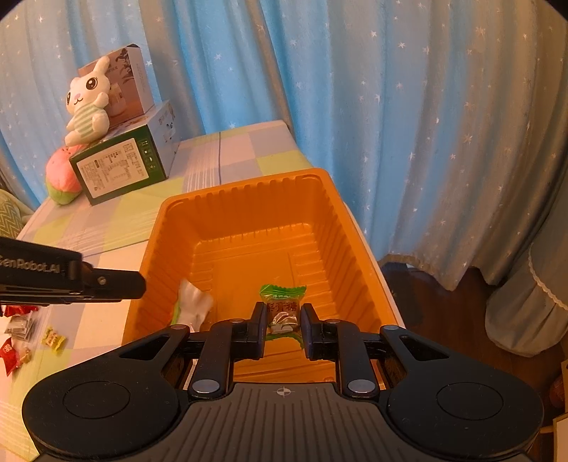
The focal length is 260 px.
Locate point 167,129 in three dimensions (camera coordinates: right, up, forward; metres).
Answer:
(-0.279, 0.279, 0.555)

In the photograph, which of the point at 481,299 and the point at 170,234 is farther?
the point at 481,299

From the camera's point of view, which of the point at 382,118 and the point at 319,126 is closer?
the point at 382,118

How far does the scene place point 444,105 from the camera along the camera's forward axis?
0.62m

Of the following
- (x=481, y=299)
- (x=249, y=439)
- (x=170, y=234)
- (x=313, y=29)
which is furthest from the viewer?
(x=481, y=299)

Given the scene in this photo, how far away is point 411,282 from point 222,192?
1.10 m

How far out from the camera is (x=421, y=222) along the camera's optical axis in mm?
987

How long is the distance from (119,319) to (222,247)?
0.552ft

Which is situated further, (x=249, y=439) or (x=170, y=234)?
(x=170, y=234)

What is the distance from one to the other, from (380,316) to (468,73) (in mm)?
811

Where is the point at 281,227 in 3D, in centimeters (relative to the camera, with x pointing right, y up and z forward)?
(-0.2, 2.5, 35.7)

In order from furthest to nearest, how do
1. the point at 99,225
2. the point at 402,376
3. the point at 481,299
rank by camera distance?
the point at 481,299
the point at 99,225
the point at 402,376

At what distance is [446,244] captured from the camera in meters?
0.98

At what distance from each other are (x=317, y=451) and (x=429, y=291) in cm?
128.1

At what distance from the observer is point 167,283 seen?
0.27 metres

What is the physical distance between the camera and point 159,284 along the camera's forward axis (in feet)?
0.83

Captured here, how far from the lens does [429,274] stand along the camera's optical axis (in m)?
1.17

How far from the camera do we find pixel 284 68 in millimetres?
613

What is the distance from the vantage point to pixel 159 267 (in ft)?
0.87

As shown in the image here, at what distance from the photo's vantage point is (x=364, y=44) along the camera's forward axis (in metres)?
0.52

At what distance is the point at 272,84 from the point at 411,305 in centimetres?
103.3

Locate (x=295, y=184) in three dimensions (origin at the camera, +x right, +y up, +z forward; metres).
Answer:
(0.015, 0.078, 0.332)

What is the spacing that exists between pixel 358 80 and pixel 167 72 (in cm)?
52.2
